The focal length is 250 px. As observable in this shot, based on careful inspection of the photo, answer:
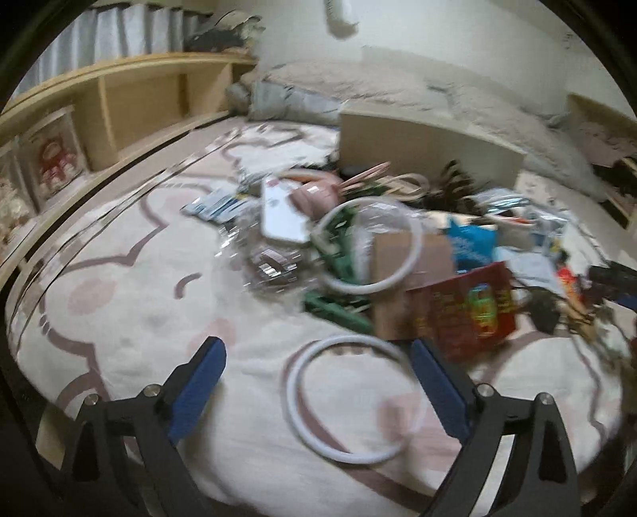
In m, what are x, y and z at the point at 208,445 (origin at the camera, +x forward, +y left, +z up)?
(0.092, 0.054, -0.087)

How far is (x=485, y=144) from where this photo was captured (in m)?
0.254

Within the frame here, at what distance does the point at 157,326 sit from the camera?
0.454 ft

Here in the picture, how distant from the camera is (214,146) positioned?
1.379ft

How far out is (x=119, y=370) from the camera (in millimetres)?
107

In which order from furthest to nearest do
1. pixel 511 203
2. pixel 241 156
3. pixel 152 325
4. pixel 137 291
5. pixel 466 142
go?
pixel 241 156
pixel 466 142
pixel 511 203
pixel 137 291
pixel 152 325

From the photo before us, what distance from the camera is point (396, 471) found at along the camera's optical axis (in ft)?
0.297

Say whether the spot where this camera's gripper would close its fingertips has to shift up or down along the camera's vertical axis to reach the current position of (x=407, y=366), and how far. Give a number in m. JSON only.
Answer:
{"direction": "down", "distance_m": 0.024}

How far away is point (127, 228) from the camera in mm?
217

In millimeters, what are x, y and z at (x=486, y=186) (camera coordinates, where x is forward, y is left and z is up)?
(297, -266, 135)

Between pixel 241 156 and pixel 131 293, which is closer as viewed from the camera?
pixel 131 293

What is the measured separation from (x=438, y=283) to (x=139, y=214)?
0.319 m

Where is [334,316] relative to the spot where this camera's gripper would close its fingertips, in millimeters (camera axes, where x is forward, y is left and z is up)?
(32, -12, 6)

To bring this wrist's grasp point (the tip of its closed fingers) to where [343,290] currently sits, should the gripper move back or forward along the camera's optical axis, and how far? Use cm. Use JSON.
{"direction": "forward", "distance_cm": 3.0}

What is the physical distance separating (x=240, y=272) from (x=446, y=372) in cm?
15.3

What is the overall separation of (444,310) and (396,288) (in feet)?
0.123

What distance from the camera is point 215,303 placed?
163 millimetres

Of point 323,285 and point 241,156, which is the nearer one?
point 323,285

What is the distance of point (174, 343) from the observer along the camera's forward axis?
5.18 inches

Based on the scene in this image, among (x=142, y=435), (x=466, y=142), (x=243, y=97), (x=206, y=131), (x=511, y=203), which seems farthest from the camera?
(x=243, y=97)

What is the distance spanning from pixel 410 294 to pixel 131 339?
0.598 feet

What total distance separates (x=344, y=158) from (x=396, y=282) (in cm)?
23.7

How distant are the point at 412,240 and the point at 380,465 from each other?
0.467 ft

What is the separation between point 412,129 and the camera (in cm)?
26.9

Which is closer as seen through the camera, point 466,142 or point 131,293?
point 131,293

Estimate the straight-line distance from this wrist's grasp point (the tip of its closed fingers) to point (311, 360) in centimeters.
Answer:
2.1

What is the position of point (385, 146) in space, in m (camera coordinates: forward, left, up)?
(0.294, -0.094, 0.173)
